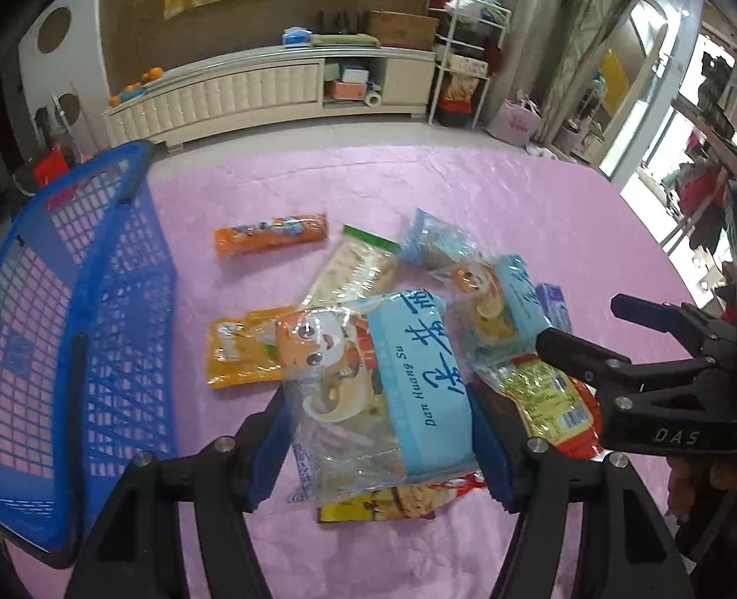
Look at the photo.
The distance between the camera and the surface at (293, 243) comes out to 27 cm.
The z-distance from the camera to the surface at (227, 474) is 6 cm.
The distance from the camera to the surface at (454, 201) is 35 cm.
In the comparison between the surface at (327, 399) and the surface at (265, 80), the closer to the camera is the surface at (327, 399).
Comparing the surface at (384, 509) and the surface at (356, 67), the smaller distance from the camera belongs to the surface at (384, 509).
